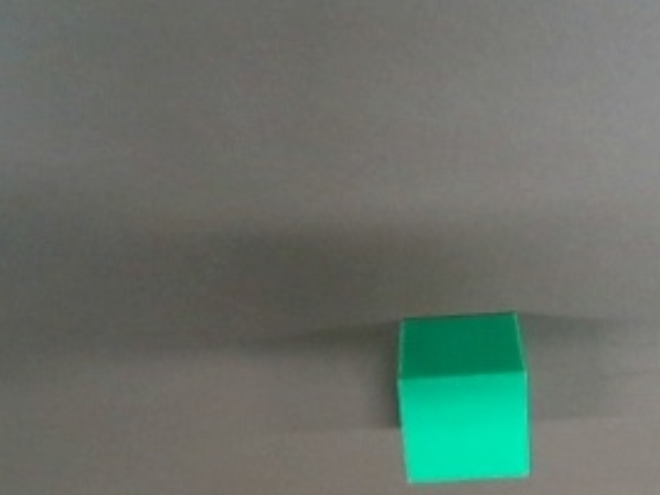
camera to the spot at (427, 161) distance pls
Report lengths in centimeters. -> approximately 25.5 cm
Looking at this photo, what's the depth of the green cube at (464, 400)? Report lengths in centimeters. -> approximately 24.1 cm
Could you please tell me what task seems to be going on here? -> It may be a task of picking up or placing the green block, though no action is clearly visible.
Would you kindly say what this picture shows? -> The picture shows a single green block resting on a plain grey surface with soft shadows around it.
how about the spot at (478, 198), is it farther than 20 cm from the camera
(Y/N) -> Y
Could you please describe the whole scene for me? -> A bright green cube-shaped block sits on a plain grey surface, towards the lower right of the view. Soft shadows spread across the surface around it, and nothing else is clearly visible.
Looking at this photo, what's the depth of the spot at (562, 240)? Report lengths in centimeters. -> approximately 26.0 cm
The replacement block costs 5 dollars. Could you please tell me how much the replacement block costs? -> The replacement block costs 5 dollars.
